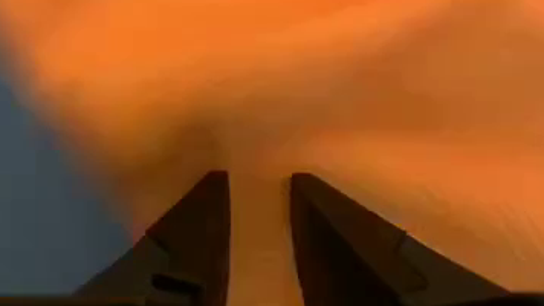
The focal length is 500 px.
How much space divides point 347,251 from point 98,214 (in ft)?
0.253

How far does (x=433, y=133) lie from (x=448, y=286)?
75 millimetres

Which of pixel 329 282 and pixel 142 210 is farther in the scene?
pixel 142 210

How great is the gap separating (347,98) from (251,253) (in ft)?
0.152

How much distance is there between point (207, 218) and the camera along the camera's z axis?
0.265 feet

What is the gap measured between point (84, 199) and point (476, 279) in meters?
0.098

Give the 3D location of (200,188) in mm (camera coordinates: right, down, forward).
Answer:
(-14, 7, 94)

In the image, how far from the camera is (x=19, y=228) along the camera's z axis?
12.8 cm

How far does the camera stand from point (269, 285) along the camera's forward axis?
12.3 cm

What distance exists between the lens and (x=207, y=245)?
74mm

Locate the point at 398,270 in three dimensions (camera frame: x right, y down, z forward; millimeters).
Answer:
(16, 15, 68)

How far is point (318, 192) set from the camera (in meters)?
0.096

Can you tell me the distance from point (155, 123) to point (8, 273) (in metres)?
0.055

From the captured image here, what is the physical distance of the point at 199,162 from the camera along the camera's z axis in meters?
0.132

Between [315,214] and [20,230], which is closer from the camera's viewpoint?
[315,214]

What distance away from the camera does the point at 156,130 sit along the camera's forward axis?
0.131 m

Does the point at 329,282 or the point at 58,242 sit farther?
the point at 58,242

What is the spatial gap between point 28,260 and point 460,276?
106 millimetres

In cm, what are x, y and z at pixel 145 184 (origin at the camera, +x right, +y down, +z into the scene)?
(-3.4, 0.8, 13.1)

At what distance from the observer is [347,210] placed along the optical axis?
0.088m

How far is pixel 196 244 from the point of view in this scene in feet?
0.236
